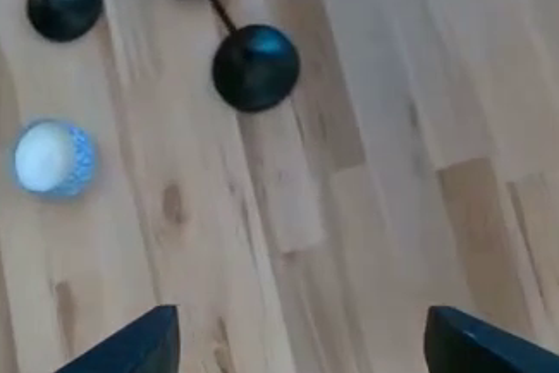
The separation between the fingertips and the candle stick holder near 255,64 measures 34.1 centimeters.
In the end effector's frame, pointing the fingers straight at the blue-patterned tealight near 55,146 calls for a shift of 17.1 centimeters to the left and 3.3 centimeters down.
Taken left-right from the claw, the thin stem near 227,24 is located 3.7 centimeters to the left.
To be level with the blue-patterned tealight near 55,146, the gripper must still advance 33.3 centimeters.
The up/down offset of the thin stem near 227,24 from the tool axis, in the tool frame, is 5.6 centimeters up.
